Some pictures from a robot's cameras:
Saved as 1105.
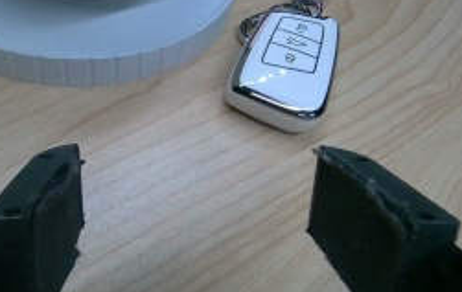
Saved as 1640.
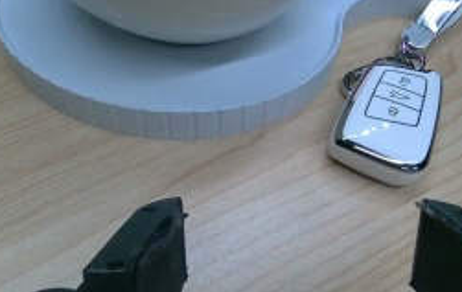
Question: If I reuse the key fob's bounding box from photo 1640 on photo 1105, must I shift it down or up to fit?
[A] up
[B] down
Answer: A

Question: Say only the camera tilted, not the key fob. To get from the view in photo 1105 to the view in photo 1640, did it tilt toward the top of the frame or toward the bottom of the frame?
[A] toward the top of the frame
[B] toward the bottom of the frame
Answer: A

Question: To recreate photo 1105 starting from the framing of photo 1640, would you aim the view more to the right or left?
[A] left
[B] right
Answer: B

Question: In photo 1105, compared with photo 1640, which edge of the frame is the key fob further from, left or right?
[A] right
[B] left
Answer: A

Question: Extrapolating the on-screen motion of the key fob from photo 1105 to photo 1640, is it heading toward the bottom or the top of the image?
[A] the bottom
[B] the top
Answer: A

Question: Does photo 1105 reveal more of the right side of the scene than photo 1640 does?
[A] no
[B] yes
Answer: B

